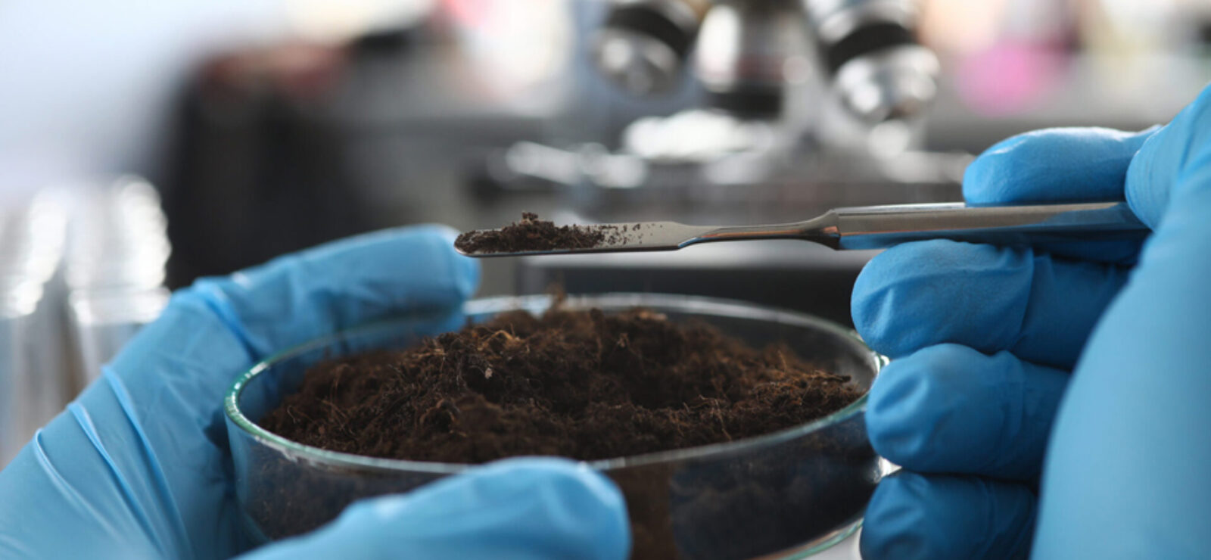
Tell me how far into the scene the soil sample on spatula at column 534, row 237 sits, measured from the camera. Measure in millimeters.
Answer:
about 140 millimeters
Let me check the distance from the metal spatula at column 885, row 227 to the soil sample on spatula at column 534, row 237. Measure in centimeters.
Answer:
about 5.0 centimeters
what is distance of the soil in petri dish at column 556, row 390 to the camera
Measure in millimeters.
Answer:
about 133 millimeters
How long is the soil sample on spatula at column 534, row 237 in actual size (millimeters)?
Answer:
about 24 millimeters
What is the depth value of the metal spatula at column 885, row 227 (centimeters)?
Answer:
about 14.0 centimeters
